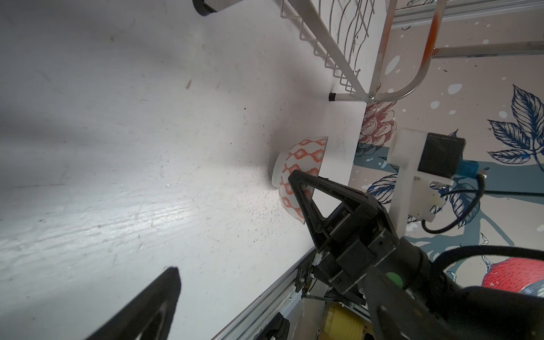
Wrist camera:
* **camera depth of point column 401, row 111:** 68.7 centimeters
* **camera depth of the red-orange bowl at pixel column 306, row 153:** 22.9 centimeters
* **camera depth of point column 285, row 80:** 26.0 centimeters
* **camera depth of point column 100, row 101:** 11.5 centimeters
